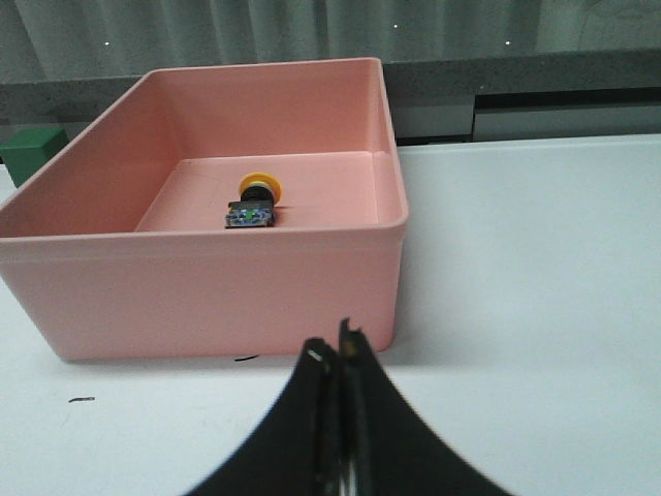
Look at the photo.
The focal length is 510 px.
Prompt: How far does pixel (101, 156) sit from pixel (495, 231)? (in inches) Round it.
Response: 13in

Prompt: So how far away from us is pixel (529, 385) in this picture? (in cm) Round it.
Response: 30cm

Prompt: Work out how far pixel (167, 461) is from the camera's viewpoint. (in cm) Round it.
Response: 27cm

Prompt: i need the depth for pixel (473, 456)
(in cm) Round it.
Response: 26cm

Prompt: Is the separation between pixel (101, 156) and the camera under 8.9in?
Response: No

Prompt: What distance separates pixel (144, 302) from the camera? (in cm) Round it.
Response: 30cm

